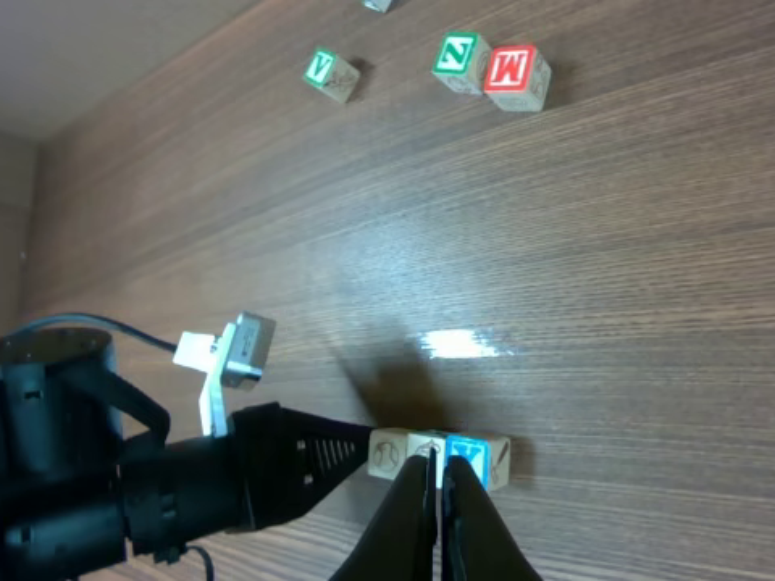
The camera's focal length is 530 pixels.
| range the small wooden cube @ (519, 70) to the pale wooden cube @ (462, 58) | 47 millimeters. |
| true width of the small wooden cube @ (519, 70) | 41 millimeters. |
